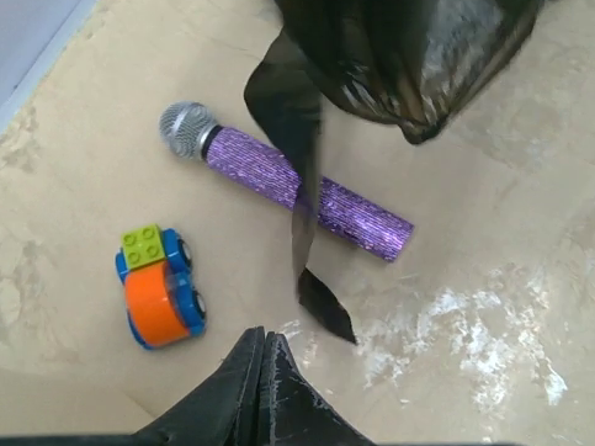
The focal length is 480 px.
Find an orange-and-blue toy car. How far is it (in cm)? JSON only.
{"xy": [166, 312], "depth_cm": 36.4}
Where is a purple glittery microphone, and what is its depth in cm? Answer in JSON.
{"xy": [191, 133], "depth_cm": 41.2}
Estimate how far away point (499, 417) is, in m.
0.366
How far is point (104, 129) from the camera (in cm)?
47.2
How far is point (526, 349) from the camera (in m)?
0.378
